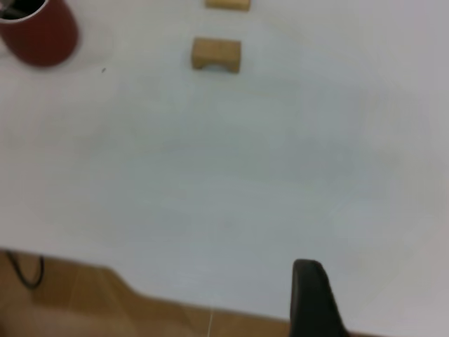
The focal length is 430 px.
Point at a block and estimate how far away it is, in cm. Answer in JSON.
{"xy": [209, 52], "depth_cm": 53.4}
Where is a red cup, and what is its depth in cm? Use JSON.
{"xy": [43, 38], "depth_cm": 51.0}
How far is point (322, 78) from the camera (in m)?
0.55
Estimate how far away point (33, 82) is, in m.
0.55
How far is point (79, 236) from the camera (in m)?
0.47
